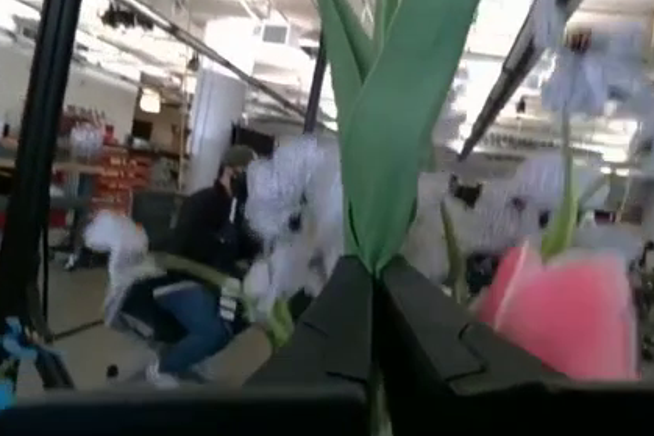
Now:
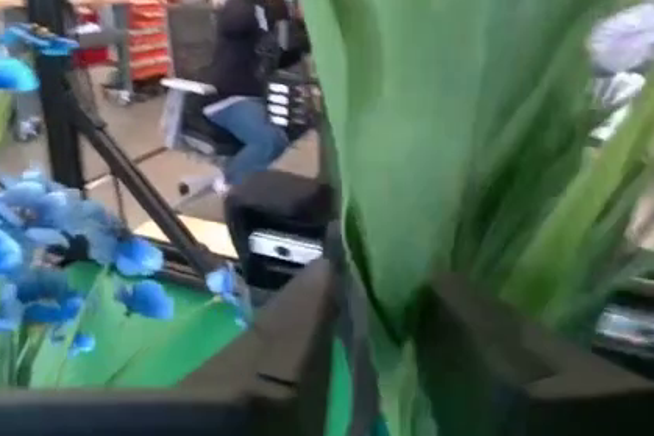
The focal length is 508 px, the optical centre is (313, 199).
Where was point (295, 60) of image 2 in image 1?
[251, 254]
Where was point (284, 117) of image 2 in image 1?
[232, 312]
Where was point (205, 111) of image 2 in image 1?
[153, 292]
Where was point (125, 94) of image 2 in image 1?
[72, 258]
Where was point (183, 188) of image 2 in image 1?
[111, 370]
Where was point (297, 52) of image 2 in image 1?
[253, 246]
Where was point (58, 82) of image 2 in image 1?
[12, 291]
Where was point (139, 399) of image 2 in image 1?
on the gripper
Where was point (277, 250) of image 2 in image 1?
out of view
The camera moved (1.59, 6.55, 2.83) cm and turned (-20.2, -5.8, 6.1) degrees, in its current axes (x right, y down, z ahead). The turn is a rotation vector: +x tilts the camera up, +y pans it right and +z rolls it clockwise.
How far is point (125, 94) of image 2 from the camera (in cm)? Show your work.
Same point in image 1: (72, 258)
Lens distortion: small
Without the rotation = (72, 258) rotated by (20.2, 5.8, -6.1) degrees = (128, 100)
Parallax in y = 100 − 94 = 6 px, too small to triangulate
Depth by eye ≈ 454.8 cm
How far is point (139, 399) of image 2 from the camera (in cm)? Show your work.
Same point in image 1: it moves with the camera, so can't triangulate
Depth by eye ≈ 3.5 cm
